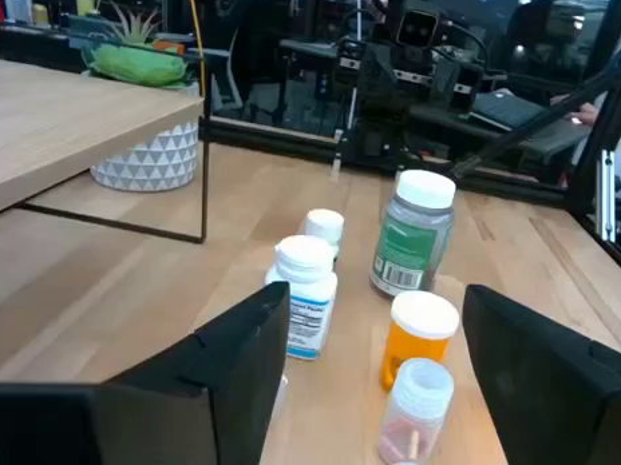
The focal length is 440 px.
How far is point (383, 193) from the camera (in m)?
0.68
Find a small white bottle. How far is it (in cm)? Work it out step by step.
Position in the image: (301, 266)
Edge pixels: (287, 349), (310, 237)
Span in pixels = sqrt((310 - 287)**2 + (349 - 237)**2) = 114 px
Actual span ~ 8.4 cm
Depth = focal length * actual span / span in pixels = 440 * 8.4 / 114 = 32.4 cm
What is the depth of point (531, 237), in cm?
61.6
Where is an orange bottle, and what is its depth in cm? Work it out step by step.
Position in the image: (426, 320)
Edge pixels: (389, 337), (445, 347)
Span in pixels = sqrt((445 - 389)**2 + (347 - 337)**2) = 57 px
Actual span ~ 3.8 cm
Depth = focal length * actual span / span in pixels = 440 * 3.8 / 57 = 29.3 cm
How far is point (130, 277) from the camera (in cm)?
38.6
